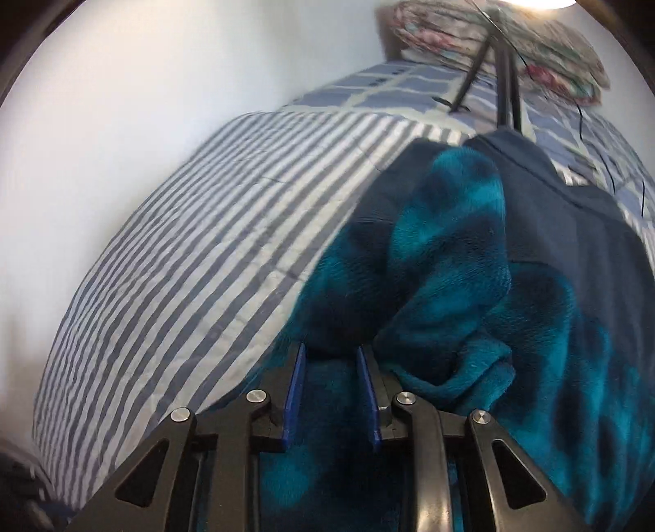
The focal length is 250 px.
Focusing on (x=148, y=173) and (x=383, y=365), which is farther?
(x=148, y=173)

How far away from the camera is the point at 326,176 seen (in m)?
0.22

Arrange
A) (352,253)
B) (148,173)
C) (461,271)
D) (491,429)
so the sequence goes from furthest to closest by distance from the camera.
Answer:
(148,173) > (352,253) > (461,271) > (491,429)

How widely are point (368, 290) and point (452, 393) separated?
6.0cm

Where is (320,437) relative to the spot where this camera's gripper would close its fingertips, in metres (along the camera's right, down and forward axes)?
(-0.005, 0.025, -0.045)

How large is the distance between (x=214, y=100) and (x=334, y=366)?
0.41 m

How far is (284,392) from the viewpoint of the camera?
7.5cm

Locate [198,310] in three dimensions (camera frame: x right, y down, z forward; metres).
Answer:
(-0.094, 0.021, 0.162)

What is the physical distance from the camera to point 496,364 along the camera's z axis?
80 mm

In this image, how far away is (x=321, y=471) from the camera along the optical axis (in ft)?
0.25

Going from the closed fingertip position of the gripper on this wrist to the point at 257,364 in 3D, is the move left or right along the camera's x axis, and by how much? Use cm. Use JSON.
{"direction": "left", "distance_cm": 4.3}

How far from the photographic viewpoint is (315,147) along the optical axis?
0.825 feet

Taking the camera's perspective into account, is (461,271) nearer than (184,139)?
Yes

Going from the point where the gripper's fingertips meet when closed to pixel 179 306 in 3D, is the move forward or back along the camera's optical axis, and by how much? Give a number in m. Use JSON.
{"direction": "forward", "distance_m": 0.039}

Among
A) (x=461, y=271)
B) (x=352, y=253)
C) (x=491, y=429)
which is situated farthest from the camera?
(x=352, y=253)

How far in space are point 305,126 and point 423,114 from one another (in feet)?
0.56

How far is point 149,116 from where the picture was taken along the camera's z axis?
0.22 meters

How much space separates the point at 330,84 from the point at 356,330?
582 mm

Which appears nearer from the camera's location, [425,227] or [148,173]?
[425,227]

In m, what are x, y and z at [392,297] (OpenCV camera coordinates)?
(0.029, 0.008, 0.113)

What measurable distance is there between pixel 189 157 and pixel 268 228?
0.25 metres

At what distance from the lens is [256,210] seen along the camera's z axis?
20.8cm

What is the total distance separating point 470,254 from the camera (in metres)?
0.09

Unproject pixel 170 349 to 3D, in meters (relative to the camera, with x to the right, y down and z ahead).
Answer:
(-0.115, 0.049, 0.149)

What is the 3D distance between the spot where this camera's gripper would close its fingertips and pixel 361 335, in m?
0.03

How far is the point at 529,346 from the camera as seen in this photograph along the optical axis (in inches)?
3.48

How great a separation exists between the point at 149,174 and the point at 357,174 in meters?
0.30
